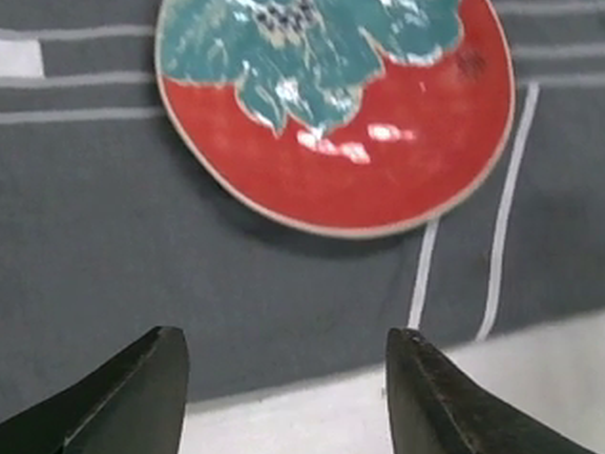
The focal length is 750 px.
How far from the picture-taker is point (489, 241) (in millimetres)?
453

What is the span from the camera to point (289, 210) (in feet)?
1.35

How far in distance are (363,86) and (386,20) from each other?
0.05 metres

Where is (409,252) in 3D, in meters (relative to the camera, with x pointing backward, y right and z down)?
(-0.440, 0.063, 0.015)

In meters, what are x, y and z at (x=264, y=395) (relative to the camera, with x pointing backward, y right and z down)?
(-0.404, -0.021, 0.092)

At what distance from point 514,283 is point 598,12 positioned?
20.6 centimetres

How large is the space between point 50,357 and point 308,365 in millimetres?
135

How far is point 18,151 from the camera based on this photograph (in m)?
0.41

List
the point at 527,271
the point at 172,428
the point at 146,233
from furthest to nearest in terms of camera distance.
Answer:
the point at 527,271 → the point at 146,233 → the point at 172,428

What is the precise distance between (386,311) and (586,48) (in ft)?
0.77

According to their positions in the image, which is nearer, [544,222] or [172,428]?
[172,428]

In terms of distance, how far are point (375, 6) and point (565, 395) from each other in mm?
266

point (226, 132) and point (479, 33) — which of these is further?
point (479, 33)

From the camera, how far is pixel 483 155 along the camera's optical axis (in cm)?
44.7

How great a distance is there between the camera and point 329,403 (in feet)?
1.34

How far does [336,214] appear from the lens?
0.42 m

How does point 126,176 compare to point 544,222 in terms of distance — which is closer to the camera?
point 126,176

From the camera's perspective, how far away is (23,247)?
394 millimetres

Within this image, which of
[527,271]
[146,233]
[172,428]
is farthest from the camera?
[527,271]

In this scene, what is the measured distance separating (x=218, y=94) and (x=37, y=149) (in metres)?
0.10

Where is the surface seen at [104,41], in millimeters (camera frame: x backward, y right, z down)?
(-434, -114, -107)

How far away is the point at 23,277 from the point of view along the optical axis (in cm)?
39.0

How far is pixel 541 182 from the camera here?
472 millimetres
